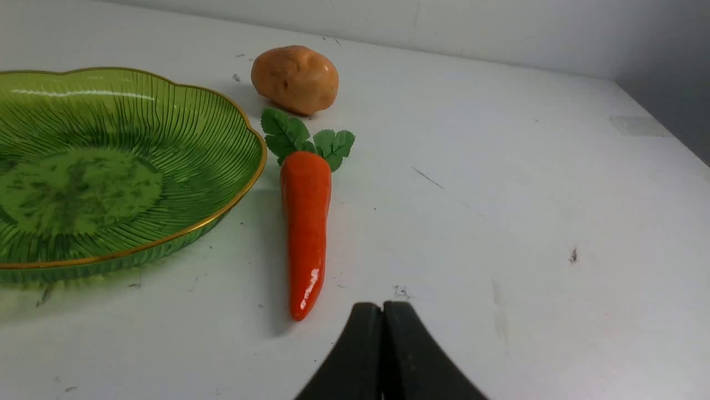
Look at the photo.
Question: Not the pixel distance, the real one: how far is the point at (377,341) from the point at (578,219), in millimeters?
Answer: About 385 mm apart.

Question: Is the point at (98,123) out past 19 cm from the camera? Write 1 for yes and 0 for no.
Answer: 1

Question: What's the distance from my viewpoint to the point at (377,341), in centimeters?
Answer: The depth is 9.5 cm.

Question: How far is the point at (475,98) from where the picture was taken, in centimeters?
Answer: Maybe 61.2 cm.

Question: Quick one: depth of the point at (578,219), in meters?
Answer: 0.435 m or so.

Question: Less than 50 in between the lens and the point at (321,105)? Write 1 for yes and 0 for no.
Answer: 1

